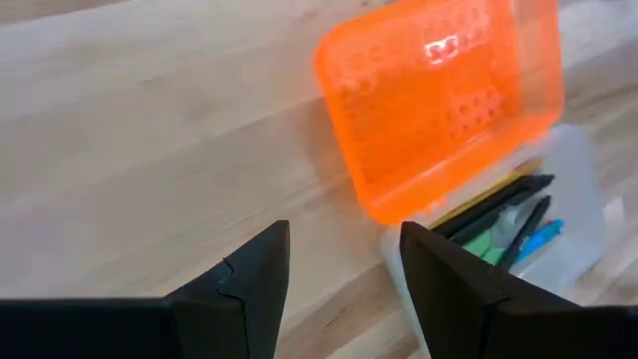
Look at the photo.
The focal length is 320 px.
Query: Estimate depth: the tray @ (x=573, y=215).
Result: Around 13.5 inches.
Query: quick q: the point at (x=131, y=56) under 13 inches from the cam?
Result: Yep.
Query: Give the 3D distance separating the lid @ (x=438, y=95) and the tray @ (x=573, y=215).
Result: Around 8.7 inches.
Query: Taking depth into account, what's the distance between the point at (x=178, y=257) and the point at (x=568, y=51)?
Result: Around 16.2 inches.
